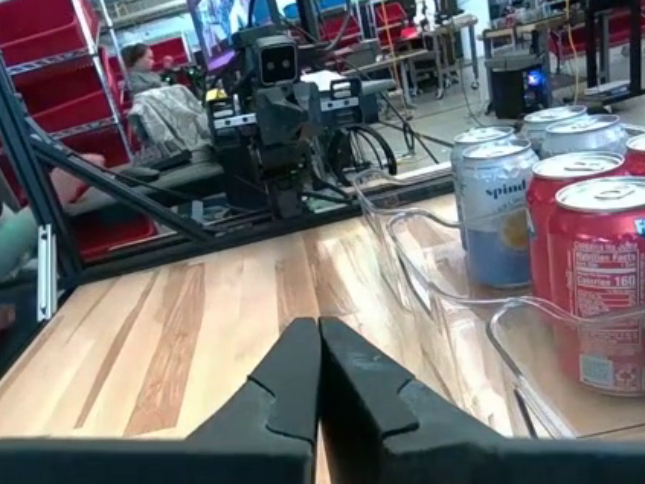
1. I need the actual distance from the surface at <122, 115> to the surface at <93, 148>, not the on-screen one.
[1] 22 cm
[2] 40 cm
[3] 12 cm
1
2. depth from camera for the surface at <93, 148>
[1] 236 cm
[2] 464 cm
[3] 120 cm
1
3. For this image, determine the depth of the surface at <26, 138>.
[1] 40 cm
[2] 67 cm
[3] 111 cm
2
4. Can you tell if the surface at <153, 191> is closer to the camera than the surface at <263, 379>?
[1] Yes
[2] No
2
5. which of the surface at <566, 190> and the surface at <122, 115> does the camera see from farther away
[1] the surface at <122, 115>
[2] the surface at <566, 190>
1
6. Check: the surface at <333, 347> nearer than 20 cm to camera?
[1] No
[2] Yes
2
